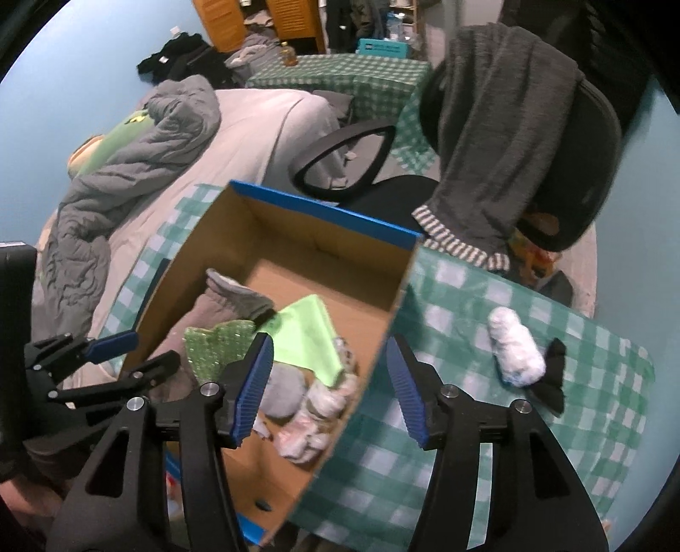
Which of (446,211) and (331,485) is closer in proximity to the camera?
(331,485)

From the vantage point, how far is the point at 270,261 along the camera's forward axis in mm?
353

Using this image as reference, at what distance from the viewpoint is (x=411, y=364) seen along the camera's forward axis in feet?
0.31

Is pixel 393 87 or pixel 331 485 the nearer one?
pixel 331 485

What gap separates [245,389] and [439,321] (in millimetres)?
254

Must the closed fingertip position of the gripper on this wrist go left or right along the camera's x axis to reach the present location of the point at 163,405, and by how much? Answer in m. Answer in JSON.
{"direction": "left", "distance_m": 0.061}

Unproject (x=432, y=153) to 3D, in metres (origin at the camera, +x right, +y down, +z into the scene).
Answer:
(0.572, -0.678, 1.269)

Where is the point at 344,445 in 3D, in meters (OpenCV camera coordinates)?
(0.016, 0.189, 0.247)

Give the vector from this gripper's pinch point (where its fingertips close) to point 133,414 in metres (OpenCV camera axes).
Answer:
(-0.066, 0.010, -0.070)

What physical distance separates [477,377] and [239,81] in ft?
7.18

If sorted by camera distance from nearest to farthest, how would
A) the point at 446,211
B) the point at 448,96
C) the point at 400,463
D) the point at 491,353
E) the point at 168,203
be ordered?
the point at 400,463 < the point at 491,353 < the point at 448,96 < the point at 446,211 < the point at 168,203

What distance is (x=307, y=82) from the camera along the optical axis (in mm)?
1242

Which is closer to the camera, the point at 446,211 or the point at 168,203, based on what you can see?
the point at 446,211

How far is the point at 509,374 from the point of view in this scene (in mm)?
219

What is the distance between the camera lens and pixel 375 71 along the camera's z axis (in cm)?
113.5

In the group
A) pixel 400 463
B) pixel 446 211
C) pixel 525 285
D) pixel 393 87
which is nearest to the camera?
pixel 400 463

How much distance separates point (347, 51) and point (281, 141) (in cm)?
135.6

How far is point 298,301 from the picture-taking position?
316mm

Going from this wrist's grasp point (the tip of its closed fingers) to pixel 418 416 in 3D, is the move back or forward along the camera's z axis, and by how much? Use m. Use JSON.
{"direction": "back", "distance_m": 0.054}

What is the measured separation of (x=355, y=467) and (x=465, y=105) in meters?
0.63

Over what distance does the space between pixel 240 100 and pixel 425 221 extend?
3.677 feet

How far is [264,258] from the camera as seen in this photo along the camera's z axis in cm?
35.6

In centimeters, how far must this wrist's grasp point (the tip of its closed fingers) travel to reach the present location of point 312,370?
16.7

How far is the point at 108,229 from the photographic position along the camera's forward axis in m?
0.85

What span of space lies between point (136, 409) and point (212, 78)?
201.3cm

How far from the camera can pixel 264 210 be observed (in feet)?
1.00

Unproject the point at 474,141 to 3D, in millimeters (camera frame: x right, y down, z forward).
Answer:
(301, -277, 430)
